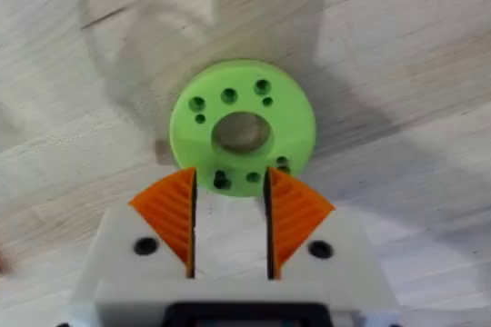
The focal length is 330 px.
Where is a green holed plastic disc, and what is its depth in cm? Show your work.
Location: (242, 85)
Edge pixels: (178, 163), (303, 91)
Span in the image = √((303 - 178)² + (163 - 91)²) = 144 px
Real span ≈ 8.6 cm
Distance from the camera = focal length · real span / span in the image = 330 · 8.6 / 144 = 19.7 cm
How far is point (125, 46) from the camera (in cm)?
19.4
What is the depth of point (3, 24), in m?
0.190
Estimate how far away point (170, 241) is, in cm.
12.6
